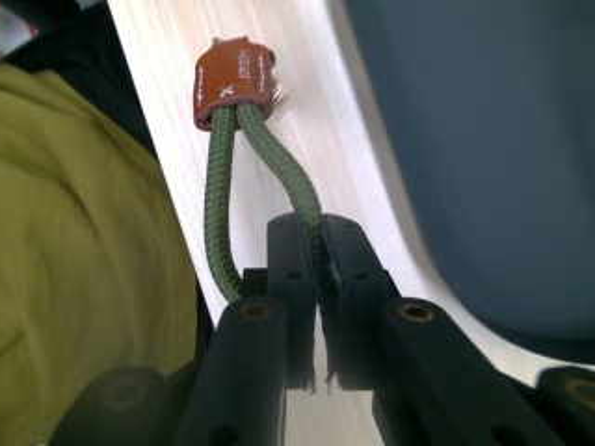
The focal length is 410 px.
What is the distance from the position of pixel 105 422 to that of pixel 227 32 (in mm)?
225

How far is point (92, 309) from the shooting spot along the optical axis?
0.962ft

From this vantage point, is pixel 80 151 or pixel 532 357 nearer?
pixel 532 357

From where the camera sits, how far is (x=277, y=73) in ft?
0.74

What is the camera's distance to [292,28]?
0.22 metres

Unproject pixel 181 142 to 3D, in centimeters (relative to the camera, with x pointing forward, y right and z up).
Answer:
(24.0, -7.0, 4.9)

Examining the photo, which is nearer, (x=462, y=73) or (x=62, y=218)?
(x=462, y=73)

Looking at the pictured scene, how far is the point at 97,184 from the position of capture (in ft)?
0.95

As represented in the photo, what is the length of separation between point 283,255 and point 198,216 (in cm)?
16.7

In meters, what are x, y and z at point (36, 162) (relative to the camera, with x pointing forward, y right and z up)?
(0.293, -0.197, 0.046)

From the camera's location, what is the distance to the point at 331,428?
0.26 m

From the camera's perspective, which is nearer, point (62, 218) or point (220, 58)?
point (220, 58)

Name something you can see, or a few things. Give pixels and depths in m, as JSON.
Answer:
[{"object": "yellow-green garment", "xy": [2, 242], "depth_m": 0.270}, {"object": "brown leather tag", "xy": [235, 82], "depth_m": 0.132}]

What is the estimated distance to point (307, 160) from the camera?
0.756 ft

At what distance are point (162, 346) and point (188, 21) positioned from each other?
0.23 meters

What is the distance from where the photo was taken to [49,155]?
293 mm

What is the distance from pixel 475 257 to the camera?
0.22 metres

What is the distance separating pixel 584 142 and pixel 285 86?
0.15 meters
